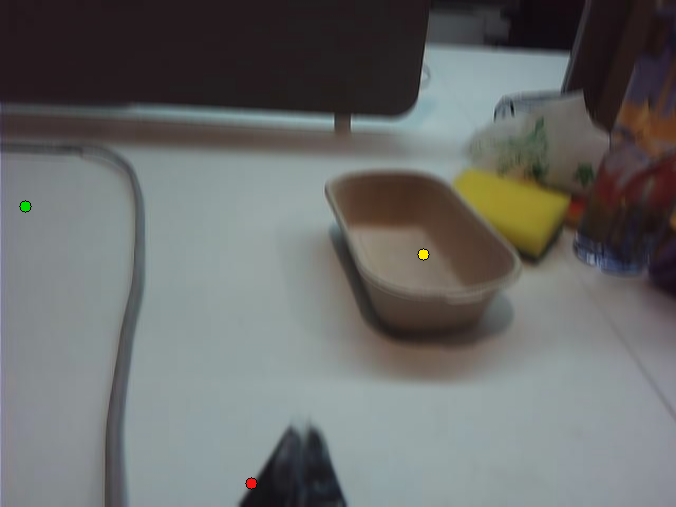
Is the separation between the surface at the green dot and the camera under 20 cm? No
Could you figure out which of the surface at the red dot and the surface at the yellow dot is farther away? surface at the yellow dot
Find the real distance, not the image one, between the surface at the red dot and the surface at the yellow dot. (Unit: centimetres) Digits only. 23.5
